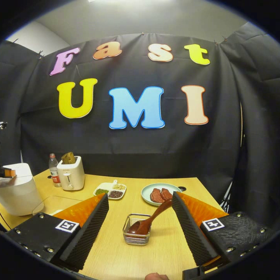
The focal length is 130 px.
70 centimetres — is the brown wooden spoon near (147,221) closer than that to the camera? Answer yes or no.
Yes
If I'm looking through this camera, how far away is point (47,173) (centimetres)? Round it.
73
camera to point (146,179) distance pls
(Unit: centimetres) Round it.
73
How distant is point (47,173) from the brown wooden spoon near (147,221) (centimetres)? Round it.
86
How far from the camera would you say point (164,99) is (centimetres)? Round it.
71
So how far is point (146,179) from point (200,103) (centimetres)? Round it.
64
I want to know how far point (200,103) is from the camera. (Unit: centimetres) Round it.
69
